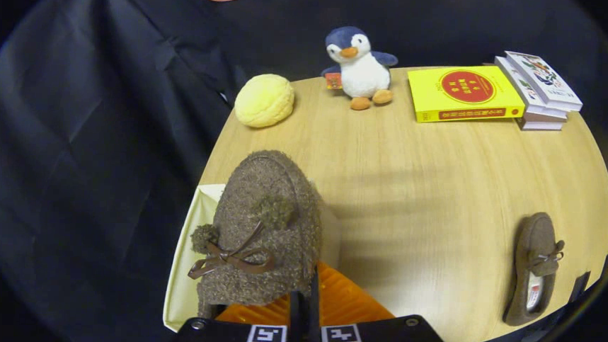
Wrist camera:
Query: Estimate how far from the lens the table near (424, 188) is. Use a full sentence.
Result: The table near (424, 188) appears at a camera distance of 0.389 metres.
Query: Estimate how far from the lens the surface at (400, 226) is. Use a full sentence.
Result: The surface at (400, 226) appears at a camera distance of 0.369 metres.
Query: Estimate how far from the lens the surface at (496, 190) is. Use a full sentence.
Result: The surface at (496, 190) appears at a camera distance of 0.323 metres.
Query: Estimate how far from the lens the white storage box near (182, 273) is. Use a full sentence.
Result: The white storage box near (182, 273) appears at a camera distance of 0.274 metres.
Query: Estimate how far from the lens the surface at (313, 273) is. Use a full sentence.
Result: The surface at (313, 273) appears at a camera distance of 0.120 metres.
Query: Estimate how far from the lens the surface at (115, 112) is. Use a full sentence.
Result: The surface at (115, 112) appears at a camera distance of 0.624 metres.
